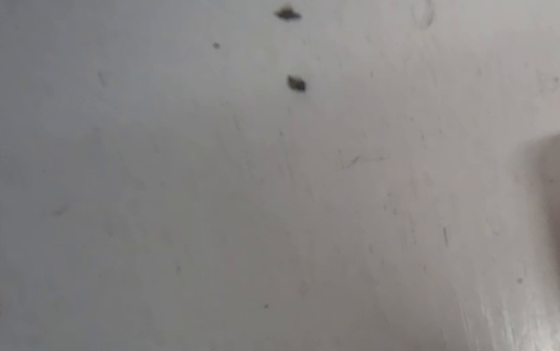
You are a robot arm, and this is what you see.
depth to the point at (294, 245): 0.089 m.
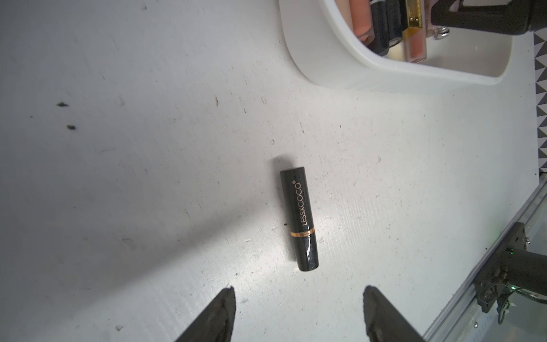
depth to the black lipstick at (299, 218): 0.150 m.
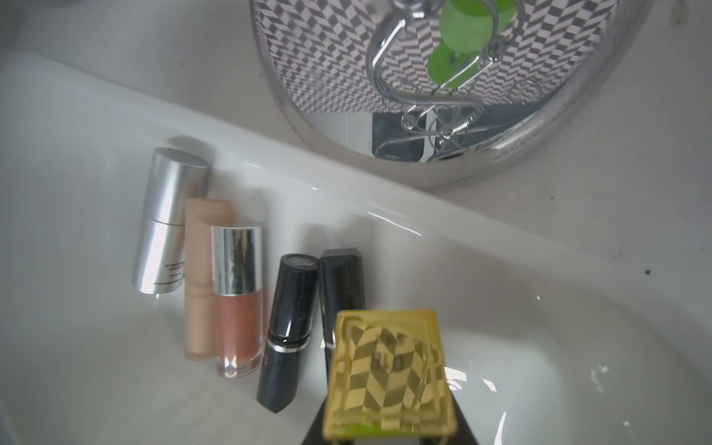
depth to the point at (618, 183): 0.093 m.
